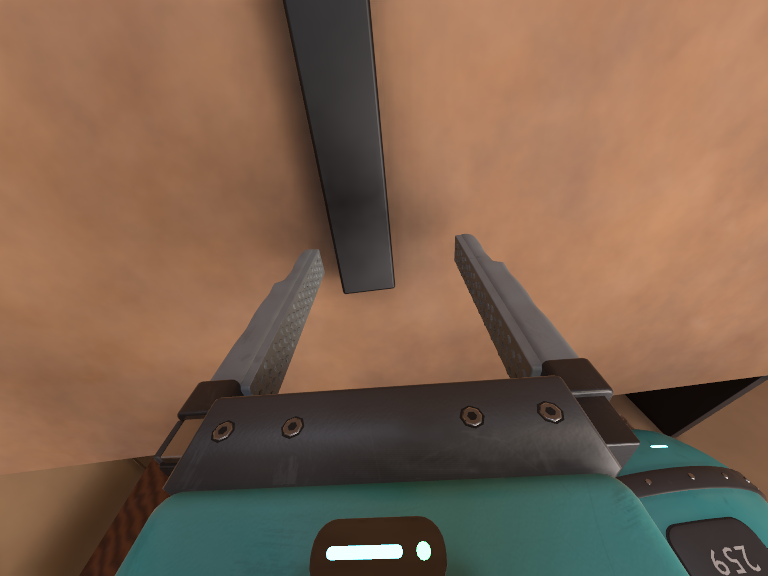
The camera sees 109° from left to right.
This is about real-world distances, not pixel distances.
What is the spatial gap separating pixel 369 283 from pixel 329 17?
126 millimetres

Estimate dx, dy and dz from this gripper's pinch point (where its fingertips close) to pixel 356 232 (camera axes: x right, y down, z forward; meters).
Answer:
(-0.018, -0.012, -0.009)

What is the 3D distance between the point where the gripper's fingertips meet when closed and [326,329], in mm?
94

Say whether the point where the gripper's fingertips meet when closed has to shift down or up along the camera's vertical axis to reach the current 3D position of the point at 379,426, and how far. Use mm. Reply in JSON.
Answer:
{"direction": "down", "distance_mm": 48}

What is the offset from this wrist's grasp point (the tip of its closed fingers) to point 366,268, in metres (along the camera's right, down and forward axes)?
(-0.013, 0.008, 0.004)

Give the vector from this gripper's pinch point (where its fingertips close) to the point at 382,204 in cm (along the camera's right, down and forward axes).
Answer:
(-0.3, -2.6, -1.6)

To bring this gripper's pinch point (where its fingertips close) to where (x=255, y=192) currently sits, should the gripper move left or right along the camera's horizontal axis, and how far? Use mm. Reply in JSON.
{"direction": "left", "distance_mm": 81}

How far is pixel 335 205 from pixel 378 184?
26 mm

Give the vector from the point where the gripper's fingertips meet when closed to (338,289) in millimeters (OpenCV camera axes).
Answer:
(-36, 22, 39)

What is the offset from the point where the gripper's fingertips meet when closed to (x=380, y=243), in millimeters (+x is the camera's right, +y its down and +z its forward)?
(-4, -6, -4)

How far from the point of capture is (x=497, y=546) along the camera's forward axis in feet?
0.124

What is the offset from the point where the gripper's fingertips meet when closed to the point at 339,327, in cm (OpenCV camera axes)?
(-3.9, 5.3, 5.8)

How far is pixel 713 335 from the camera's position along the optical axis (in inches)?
10.26

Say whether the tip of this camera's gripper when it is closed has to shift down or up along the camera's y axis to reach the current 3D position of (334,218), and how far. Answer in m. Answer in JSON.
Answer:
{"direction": "up", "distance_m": 0.019}

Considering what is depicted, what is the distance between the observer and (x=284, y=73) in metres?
0.139

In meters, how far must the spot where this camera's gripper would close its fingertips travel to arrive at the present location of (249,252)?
0.096

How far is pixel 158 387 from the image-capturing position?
9.65 inches

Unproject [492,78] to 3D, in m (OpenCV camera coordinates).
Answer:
(0.058, -0.112, 0.146)

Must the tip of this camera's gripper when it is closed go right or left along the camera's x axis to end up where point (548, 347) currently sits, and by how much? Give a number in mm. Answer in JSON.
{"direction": "right", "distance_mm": 46}

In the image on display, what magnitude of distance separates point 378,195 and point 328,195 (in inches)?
1.06
